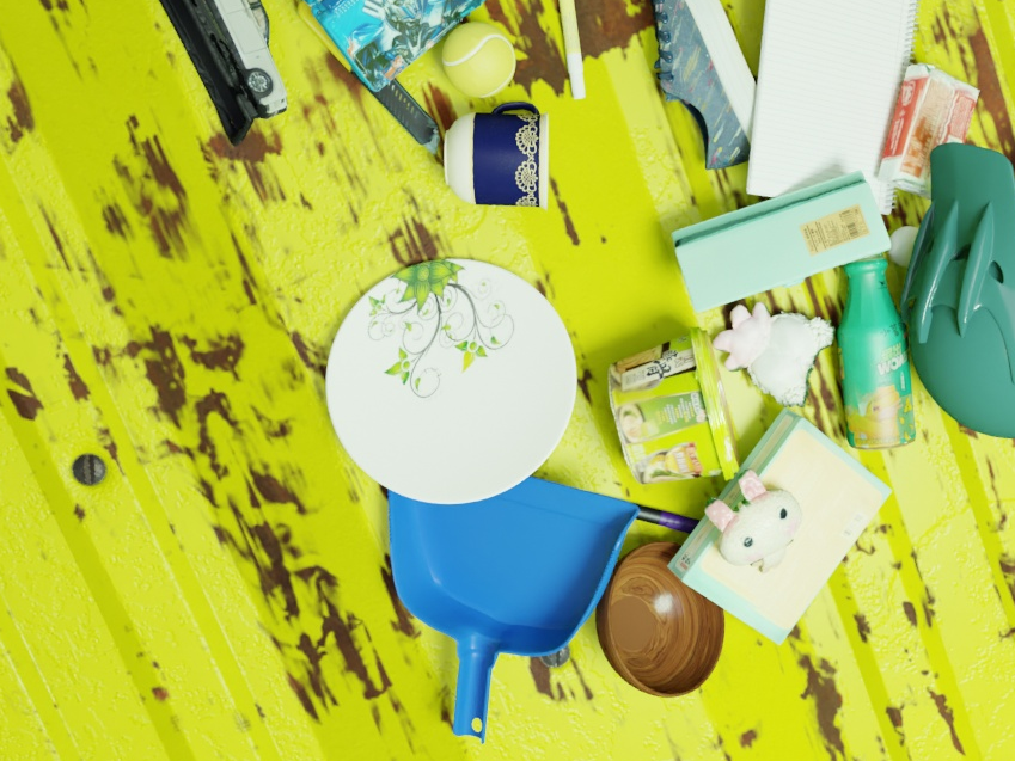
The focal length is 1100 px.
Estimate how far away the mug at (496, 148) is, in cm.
99.6
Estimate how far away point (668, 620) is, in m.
1.032
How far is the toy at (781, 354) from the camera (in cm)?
107.1
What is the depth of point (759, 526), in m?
0.984
